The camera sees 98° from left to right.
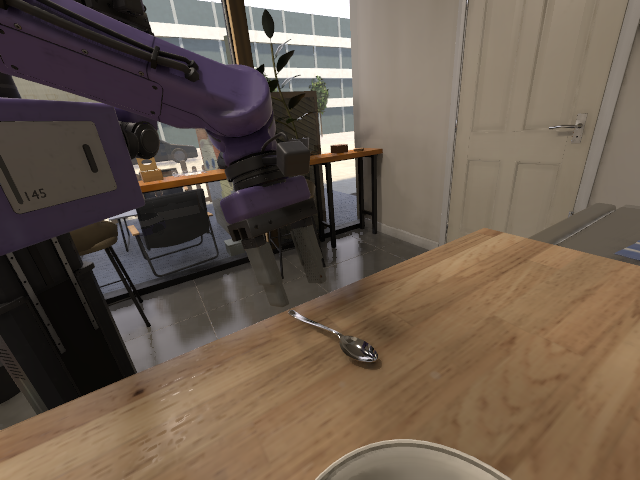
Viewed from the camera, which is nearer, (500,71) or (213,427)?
(213,427)

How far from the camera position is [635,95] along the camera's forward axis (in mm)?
1305

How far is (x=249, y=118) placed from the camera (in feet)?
0.912

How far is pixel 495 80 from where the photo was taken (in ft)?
5.837

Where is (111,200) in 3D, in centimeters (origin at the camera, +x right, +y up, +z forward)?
(-47.7, 9.0, 64.3)

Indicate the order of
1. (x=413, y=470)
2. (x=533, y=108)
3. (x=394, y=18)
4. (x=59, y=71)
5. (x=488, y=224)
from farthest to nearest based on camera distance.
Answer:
1. (x=394, y=18)
2. (x=488, y=224)
3. (x=533, y=108)
4. (x=59, y=71)
5. (x=413, y=470)

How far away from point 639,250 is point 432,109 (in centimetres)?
194.8

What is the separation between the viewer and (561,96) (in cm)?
153.1

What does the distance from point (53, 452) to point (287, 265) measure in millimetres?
2303

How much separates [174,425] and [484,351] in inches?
11.76

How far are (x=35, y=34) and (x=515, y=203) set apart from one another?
2.252 meters

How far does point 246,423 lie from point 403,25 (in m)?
2.799

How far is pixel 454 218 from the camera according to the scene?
228.4cm

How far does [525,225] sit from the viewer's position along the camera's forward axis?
185.3cm

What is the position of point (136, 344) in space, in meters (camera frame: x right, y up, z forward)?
(-1.119, -0.637, 1.712)

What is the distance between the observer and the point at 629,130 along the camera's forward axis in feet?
4.427

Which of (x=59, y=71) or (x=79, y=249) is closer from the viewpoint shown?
(x=59, y=71)

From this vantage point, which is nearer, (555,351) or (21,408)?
(555,351)

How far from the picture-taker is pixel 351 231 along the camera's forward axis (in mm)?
3185

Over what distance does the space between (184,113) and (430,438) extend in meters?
0.358

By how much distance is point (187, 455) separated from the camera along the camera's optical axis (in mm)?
217

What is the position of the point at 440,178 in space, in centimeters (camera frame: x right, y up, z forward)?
(98.4, 50.2, 229.4)

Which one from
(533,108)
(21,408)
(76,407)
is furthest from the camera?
(533,108)
